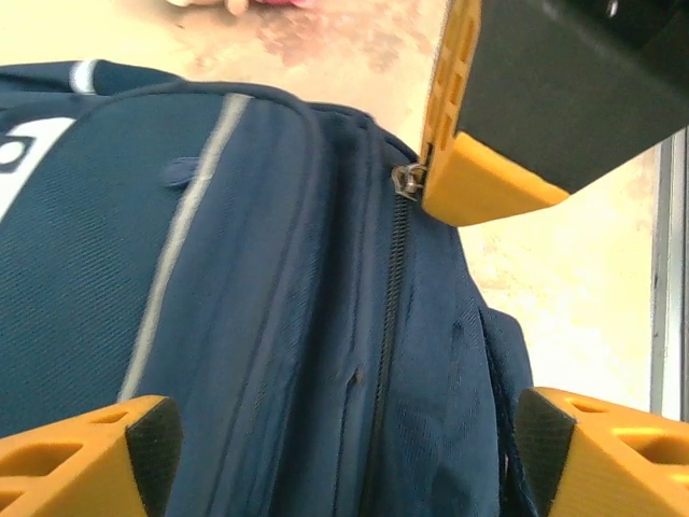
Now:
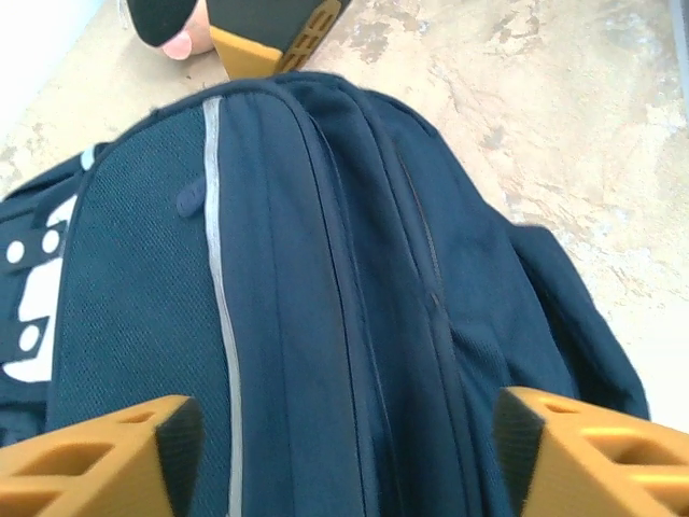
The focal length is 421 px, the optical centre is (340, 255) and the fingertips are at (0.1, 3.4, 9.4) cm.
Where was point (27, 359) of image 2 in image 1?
out of view
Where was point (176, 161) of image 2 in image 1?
[178, 135]
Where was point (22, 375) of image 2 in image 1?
out of view
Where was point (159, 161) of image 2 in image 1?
[163, 128]
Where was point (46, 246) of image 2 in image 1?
[2, 154]
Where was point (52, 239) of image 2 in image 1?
[12, 151]
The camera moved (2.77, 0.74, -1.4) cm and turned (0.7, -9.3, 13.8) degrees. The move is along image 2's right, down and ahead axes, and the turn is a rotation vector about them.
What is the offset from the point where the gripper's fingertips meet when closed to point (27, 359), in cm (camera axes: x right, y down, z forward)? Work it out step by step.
In image 1: out of view, so can't triangulate
Estimated depth ~ 23.6 cm
Right of the camera ~ -17.8 cm
Down from the camera ~ 5.9 cm
From the fingertips = (right, down, depth) - fingertips = (-17.8, 5.9, 23.6) - (0.1, 3.4, 9.4) = (-17.9, 2.5, 14.2) cm
Between the fingers? no
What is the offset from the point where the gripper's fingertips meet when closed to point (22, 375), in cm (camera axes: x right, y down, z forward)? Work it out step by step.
In image 1: out of view, so can't triangulate
Estimated depth ~ 23.2 cm
Right of the camera ~ -17.8 cm
Down from the camera ~ 6.7 cm
From the fingertips = (right, down, depth) - fingertips = (-17.8, 6.7, 23.2) - (0.1, 3.4, 9.4) = (-17.9, 3.3, 13.8) cm
Between the fingers? no
